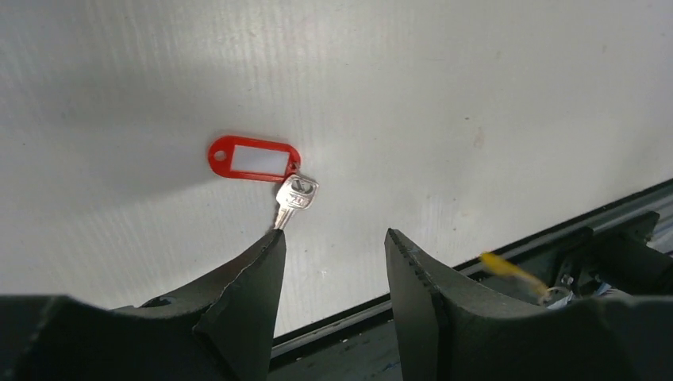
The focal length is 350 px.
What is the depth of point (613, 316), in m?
0.03
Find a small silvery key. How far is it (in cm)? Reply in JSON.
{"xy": [298, 190], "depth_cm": 19.5}
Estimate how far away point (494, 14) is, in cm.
20.8
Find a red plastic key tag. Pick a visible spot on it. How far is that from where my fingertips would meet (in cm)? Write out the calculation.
Where the fingertips would meet: pixel (337, 236), depth ≈ 14.9 cm
Red plastic key tag: pixel (244, 158), depth ≈ 17.4 cm
Ahead = object depth - fingertip depth = 17.4 - 14.9 = 2.5 cm
Right of the fingertips ≈ -4.7 cm
Down from the fingertips ≈ -3.6 cm
Distance = √(ahead² + right² + down²) = √(2.5² + (-4.7)² + (-3.6)²) = 6.4 cm
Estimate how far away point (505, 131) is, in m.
0.25
